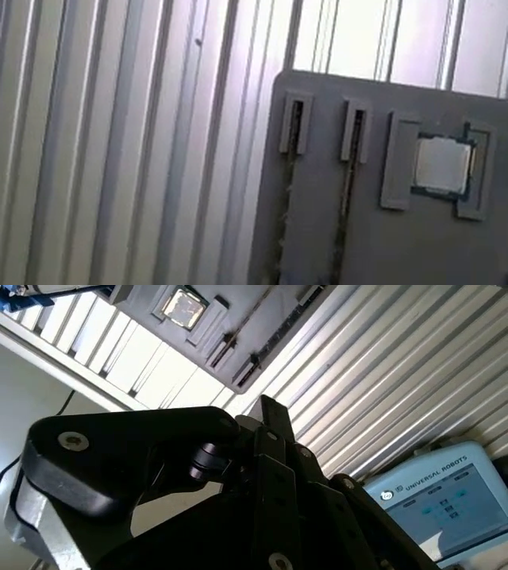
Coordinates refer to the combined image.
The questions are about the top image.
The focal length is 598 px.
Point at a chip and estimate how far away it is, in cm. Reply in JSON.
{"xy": [440, 166], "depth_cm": 35.7}
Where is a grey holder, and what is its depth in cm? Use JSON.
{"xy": [422, 270], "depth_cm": 36.7}
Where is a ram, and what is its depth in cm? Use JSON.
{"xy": [346, 208], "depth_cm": 36.1}
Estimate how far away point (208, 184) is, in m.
0.37
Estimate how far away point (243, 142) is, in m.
0.37
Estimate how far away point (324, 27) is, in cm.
37.0
